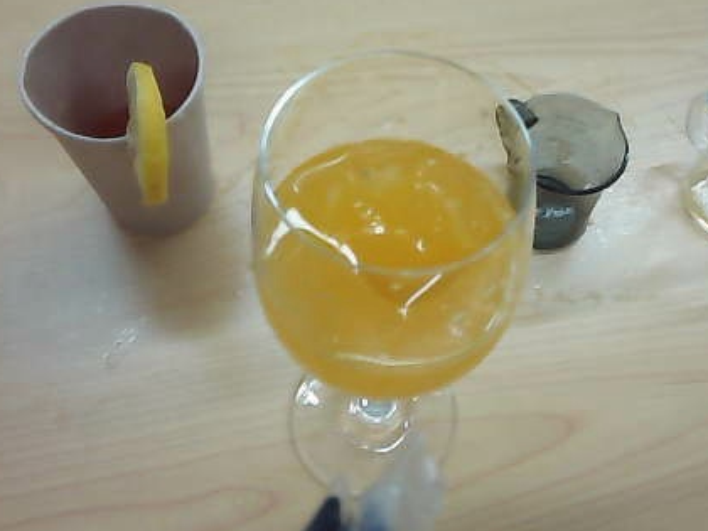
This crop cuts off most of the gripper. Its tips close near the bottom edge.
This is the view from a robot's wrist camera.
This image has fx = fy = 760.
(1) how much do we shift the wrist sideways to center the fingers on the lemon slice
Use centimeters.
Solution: 9.0 left
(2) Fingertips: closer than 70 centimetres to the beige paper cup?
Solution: yes
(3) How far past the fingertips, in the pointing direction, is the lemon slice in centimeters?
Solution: 18.8
